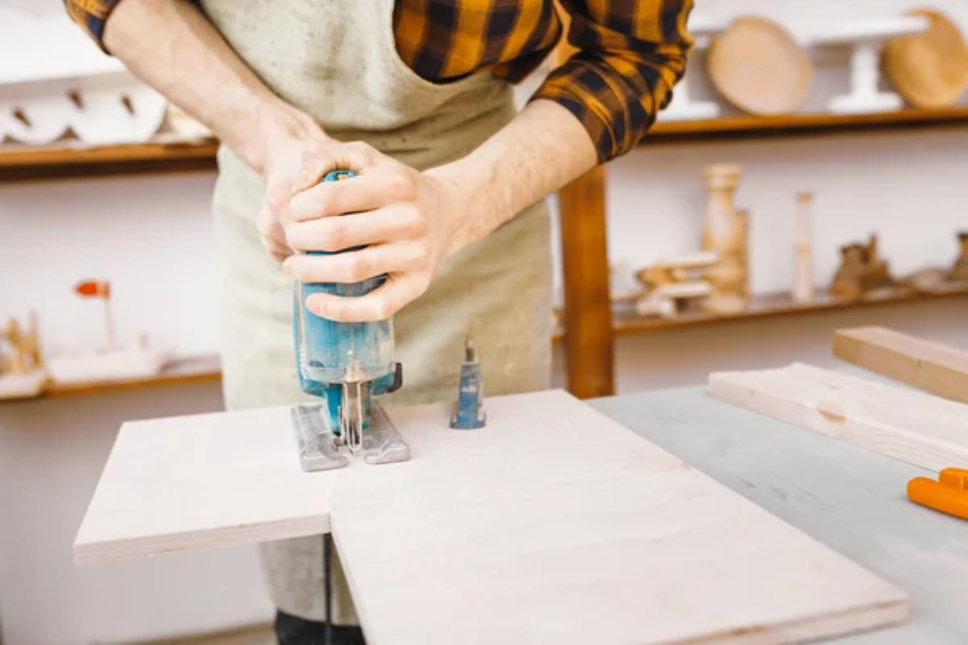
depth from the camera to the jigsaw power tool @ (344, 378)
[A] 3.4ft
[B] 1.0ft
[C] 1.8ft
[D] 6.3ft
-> [A] 3.4ft
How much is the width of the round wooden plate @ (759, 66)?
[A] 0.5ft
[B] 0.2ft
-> [A] 0.5ft
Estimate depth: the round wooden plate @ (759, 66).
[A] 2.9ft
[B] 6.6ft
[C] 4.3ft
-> [B] 6.6ft
